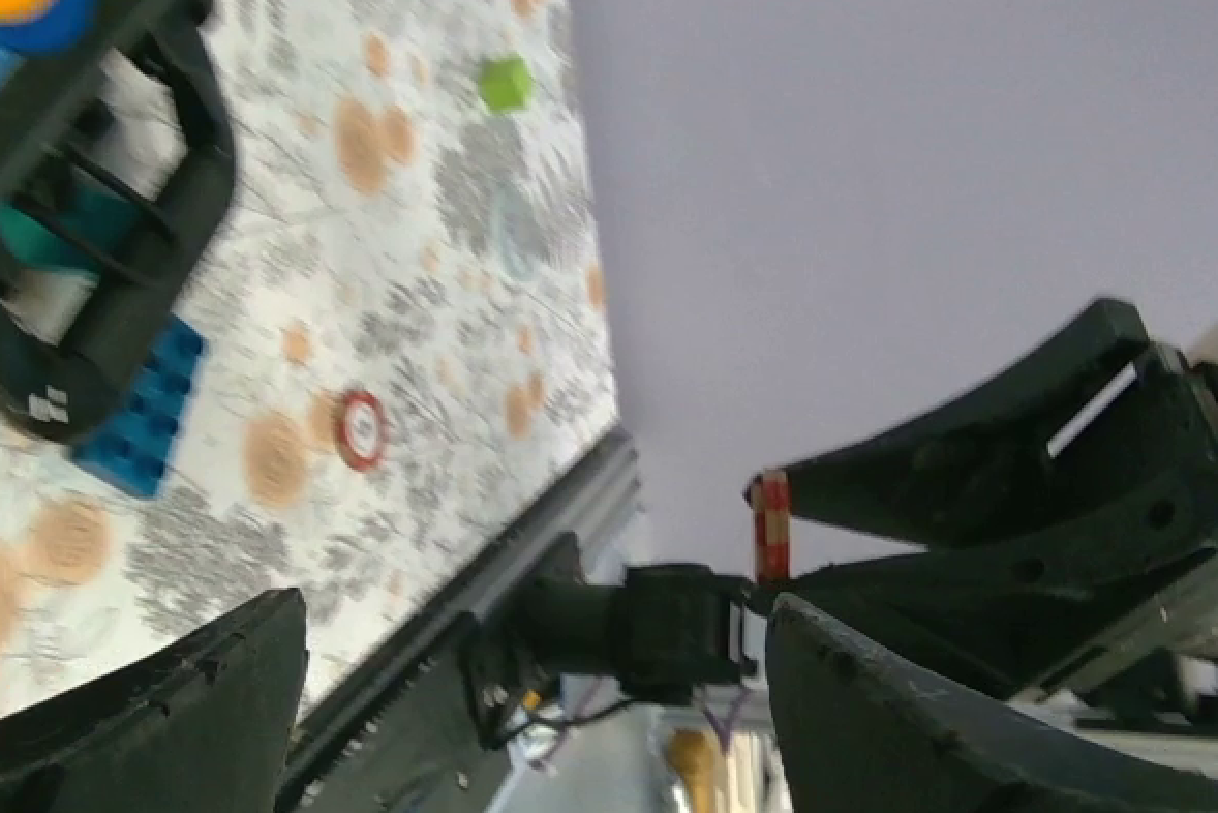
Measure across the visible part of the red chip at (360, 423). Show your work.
Actual span ≈ 3.8 cm
Edges: (360, 392), (360, 470)
Span in pixels = 470 − 392 = 78 px
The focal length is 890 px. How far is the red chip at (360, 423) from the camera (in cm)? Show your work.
Distance = focal length × actual span / span in pixels = 890 × 3.8 / 78 = 43.4 cm
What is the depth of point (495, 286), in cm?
58.3
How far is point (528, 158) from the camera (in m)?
0.644
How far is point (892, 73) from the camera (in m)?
0.691
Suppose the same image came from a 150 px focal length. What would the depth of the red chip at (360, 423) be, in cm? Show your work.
Distance = focal length × actual span / span in pixels = 150 × 3.8 / 78 = 7.3 cm
